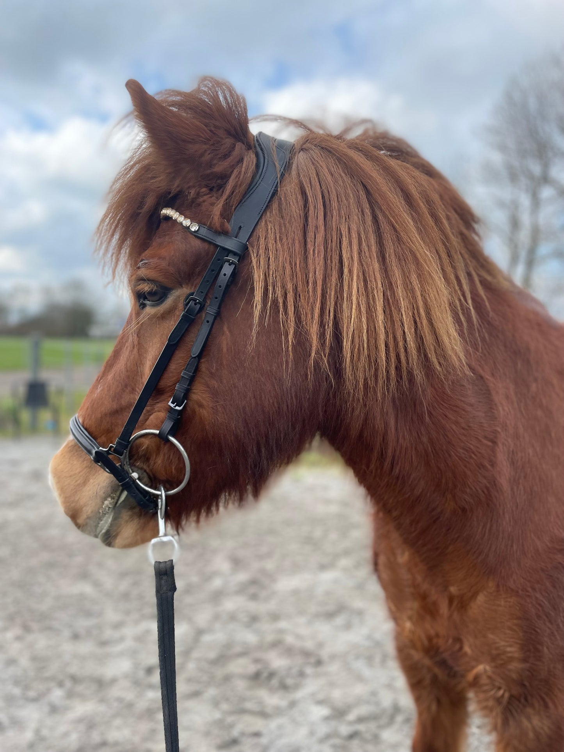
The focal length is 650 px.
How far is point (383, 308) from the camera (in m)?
0.681
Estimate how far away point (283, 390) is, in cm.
67.8
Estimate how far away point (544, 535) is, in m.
0.697
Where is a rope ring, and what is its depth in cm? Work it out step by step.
Position in the image: (137, 480)
Endpoints: (128, 444), (185, 484)
Apparent size = sqrt((185 - 128)^2 + (484 - 444)^2) = 70 px
Actual size ≈ 7.5 cm
Depth = focal length * actual size / apparent size = 650 * 7.5 / 70 = 69.6 cm
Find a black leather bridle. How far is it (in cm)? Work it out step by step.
Position in the image: (190, 310)
Endpoints: (118, 482), (277, 139)
Apparent size = sqrt((277 - 118)^2 + (482 - 139)^2) = 378 px
Actual size ≈ 39.9 cm
Depth = focal length * actual size / apparent size = 650 * 39.9 / 378 = 68.6 cm
